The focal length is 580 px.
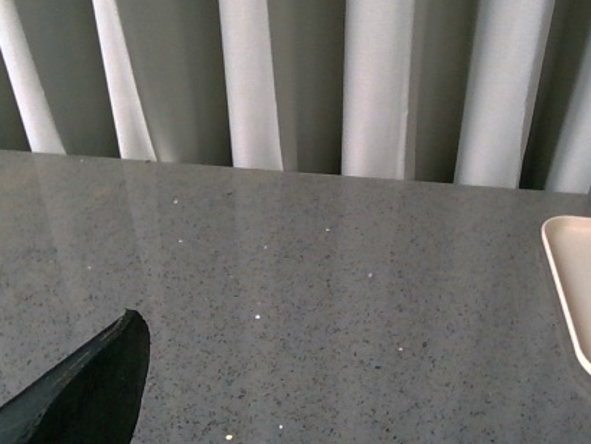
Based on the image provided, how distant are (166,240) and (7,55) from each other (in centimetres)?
29.4

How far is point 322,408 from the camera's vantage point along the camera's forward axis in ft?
1.264

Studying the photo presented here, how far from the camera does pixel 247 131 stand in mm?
664

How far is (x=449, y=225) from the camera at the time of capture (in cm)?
57.5

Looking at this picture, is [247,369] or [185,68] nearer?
[247,369]

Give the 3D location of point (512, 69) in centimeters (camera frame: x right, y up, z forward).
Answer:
(21.8, 15.3, 56.5)

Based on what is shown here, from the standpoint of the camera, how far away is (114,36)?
600 mm

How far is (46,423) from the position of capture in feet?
0.239

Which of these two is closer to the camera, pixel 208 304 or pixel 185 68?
pixel 208 304

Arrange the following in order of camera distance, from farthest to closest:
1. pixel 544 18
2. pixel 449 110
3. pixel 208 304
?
pixel 449 110
pixel 544 18
pixel 208 304

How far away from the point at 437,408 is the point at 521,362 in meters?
0.081

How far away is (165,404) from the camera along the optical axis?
15.47 inches

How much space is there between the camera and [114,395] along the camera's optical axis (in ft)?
0.288

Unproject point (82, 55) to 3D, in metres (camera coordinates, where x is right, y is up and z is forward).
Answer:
(-0.246, 0.193, 0.675)

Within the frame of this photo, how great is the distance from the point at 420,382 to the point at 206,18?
44.7 cm

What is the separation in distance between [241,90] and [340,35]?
4.83 inches

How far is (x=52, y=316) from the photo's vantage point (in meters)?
0.470

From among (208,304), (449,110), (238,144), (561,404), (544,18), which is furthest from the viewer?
(238,144)

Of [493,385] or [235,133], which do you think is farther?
[235,133]

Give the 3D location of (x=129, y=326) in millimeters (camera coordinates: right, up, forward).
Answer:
(-27, -17, 94)

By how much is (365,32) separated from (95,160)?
0.362 meters

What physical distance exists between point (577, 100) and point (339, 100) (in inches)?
9.99

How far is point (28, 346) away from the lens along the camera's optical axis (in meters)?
0.443
